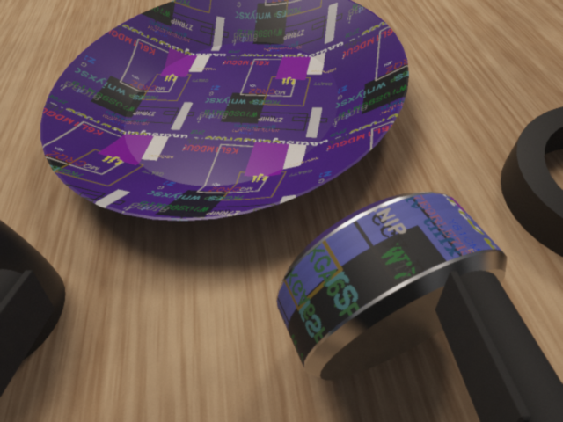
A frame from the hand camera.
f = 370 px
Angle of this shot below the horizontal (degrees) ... 54
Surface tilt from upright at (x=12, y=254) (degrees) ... 1
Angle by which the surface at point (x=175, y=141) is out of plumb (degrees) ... 90
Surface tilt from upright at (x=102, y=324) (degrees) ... 90
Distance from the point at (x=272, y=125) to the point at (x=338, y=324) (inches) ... 7.2
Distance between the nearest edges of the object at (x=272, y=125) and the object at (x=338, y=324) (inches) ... 1.9
